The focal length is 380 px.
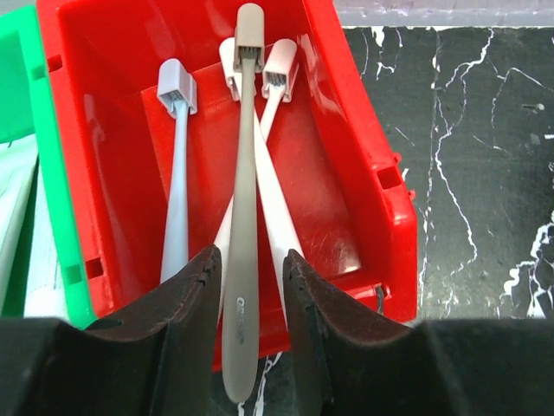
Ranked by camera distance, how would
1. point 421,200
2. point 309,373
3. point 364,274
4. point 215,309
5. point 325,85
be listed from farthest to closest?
point 421,200 → point 364,274 → point 325,85 → point 215,309 → point 309,373

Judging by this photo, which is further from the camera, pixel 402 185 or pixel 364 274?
pixel 364 274

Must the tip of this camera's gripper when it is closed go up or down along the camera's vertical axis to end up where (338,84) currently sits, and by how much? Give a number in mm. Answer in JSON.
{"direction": "up", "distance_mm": 64}

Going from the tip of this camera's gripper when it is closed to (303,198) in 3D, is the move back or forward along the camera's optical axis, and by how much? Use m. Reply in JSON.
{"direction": "forward", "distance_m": 0.060}

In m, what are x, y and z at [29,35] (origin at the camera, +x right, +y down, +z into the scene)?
(-0.108, -0.075, 0.157)

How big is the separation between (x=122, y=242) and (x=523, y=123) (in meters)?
0.212

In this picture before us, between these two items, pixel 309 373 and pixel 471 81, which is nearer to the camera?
pixel 309 373

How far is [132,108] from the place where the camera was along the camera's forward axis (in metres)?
0.208

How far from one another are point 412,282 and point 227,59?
14.5cm

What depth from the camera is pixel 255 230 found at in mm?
168

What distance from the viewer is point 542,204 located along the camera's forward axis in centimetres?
19.9

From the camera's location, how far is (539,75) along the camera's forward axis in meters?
0.210

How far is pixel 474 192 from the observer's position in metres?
0.203

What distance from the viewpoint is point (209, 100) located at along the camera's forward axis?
0.736 ft

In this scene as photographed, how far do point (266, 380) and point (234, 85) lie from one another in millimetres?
161

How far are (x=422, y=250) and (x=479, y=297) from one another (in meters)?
0.036

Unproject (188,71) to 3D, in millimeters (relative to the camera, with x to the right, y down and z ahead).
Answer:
(-55, -84, 227)

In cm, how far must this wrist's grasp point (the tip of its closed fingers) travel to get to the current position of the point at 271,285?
3.7

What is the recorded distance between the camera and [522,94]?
8.25 inches

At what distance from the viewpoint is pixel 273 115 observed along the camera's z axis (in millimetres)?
199

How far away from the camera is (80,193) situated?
142 mm

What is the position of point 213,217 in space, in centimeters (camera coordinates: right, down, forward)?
(-3.6, 0.6, 21.2)

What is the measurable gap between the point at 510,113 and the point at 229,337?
0.188 metres

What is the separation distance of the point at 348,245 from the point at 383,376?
0.163 meters

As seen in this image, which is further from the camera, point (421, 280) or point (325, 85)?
point (421, 280)

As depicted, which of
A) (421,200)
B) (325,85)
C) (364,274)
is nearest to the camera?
(325,85)

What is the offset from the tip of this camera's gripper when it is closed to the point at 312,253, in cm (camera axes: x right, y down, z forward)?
(2.9, 0.5, 5.4)
